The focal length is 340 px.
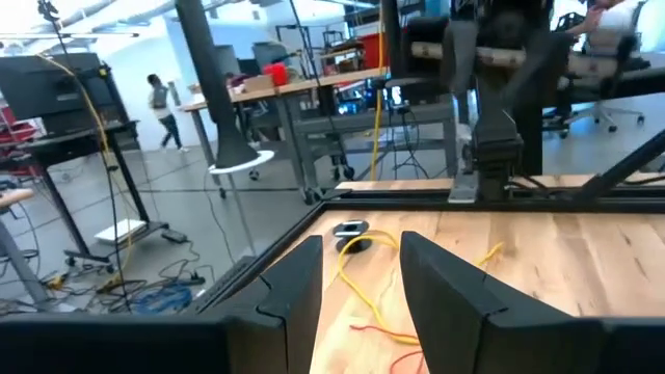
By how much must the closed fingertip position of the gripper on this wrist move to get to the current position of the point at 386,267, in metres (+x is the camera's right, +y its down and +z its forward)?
(0.071, 0.104, 0.429)

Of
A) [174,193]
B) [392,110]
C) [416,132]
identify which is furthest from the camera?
[174,193]

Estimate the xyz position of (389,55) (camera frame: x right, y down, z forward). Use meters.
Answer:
(0.167, -0.417, 1.037)

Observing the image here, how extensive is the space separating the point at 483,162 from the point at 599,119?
12.719ft

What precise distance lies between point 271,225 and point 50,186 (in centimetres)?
149.6

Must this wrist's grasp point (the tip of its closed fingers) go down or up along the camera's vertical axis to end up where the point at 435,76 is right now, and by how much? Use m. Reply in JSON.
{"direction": "up", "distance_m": 0.138}

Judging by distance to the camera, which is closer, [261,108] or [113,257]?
[113,257]

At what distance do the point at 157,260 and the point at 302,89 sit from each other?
1622mm

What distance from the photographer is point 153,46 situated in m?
5.049

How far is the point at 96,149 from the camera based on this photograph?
2326mm

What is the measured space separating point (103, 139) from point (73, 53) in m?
0.557

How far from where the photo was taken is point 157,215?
3.283 m

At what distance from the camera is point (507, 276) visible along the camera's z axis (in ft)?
1.507

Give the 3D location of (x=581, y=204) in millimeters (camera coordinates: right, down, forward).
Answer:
(423, 24, 572)

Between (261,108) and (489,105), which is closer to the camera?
(489,105)

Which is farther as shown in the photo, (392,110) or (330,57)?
(330,57)

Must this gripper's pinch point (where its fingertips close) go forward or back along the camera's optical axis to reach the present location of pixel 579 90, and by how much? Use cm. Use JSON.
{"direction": "forward", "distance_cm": 18.5}

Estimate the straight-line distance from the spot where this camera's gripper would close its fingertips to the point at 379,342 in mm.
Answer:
332

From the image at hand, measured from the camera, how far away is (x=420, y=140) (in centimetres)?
225.2

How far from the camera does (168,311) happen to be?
1785mm

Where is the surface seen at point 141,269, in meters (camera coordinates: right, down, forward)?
(-1.332, 0.546, 2.300)

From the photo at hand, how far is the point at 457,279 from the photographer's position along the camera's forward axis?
0.232ft

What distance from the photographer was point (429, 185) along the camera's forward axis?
31.37 inches

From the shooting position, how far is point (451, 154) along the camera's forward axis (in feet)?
7.160

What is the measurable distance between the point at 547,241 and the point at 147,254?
8.815 feet

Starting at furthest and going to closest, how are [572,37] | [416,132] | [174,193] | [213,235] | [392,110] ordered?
[174,193] > [213,235] > [416,132] > [392,110] > [572,37]

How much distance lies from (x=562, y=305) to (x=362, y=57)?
6.966 ft
